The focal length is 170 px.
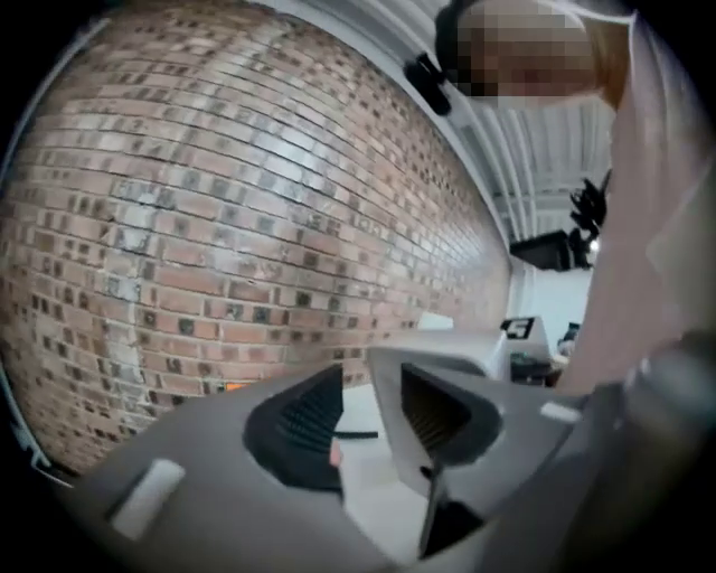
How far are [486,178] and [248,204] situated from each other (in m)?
2.351

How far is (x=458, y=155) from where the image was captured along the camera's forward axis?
101.8 cm

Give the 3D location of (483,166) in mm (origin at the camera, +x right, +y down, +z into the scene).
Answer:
(1319, -1311, 1389)

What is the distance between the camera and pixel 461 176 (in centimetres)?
106.7

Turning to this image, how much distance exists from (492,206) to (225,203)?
94.89 inches

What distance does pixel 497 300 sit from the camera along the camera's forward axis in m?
2.224

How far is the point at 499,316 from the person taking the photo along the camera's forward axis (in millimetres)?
2576

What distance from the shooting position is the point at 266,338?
0.439m

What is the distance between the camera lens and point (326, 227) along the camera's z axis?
50.9 cm

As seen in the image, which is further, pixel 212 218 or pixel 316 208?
pixel 316 208

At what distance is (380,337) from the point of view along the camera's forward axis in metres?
0.720

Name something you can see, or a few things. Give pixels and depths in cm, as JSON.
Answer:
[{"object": "wall", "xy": [223, 223], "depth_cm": 33.7}]

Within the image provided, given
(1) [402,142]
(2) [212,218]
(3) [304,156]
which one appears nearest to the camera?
(2) [212,218]

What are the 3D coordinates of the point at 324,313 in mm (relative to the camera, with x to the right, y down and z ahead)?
(-129, 96, 546)

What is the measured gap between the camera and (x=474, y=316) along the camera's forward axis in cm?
154.4

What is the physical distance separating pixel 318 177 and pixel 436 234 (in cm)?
70.7

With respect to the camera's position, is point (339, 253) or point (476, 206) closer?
point (339, 253)

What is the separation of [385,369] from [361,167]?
25.90 inches
